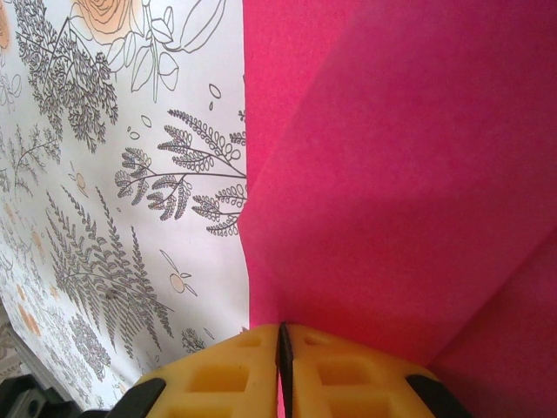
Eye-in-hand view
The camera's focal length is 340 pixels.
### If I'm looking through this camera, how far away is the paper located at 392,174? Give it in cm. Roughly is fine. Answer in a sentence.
In camera coordinates, the paper located at 392,174 has a depth of 6 centimeters.

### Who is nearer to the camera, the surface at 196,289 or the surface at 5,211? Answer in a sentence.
Of the surface at 196,289 and the surface at 5,211, the one in front from the camera's view is the surface at 196,289.

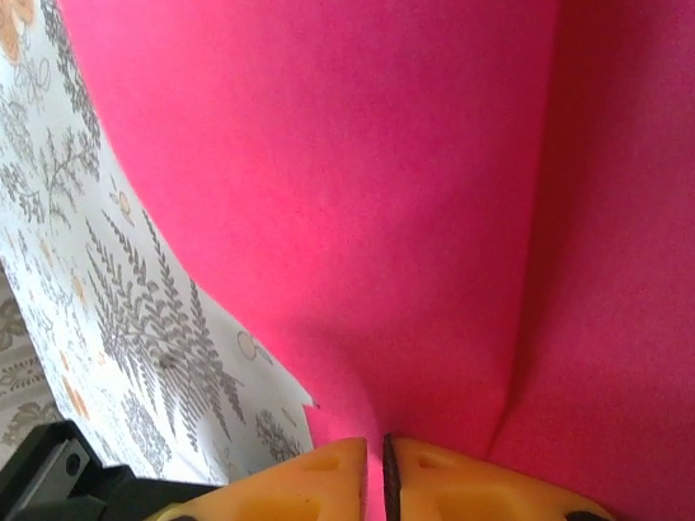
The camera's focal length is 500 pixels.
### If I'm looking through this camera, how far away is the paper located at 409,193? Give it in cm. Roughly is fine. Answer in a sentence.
In camera coordinates, the paper located at 409,193 has a depth of 7 centimeters.

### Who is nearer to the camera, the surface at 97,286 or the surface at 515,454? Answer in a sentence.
Of the surface at 97,286 and the surface at 515,454, the one in front from the camera's view is the surface at 515,454.

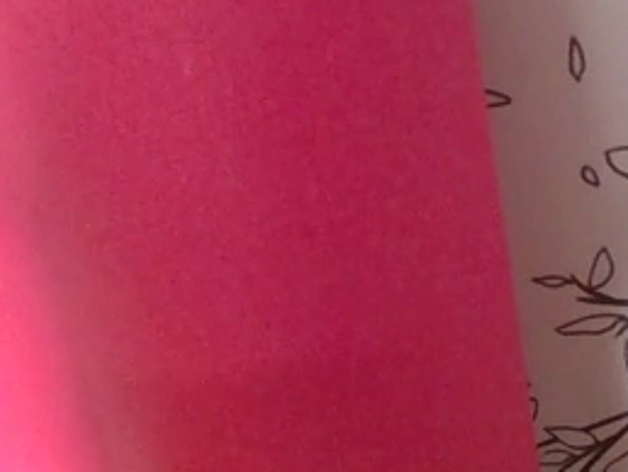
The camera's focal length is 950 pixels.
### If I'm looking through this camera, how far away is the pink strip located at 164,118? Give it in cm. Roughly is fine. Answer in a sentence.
In camera coordinates, the pink strip located at 164,118 has a depth of 7 centimeters.

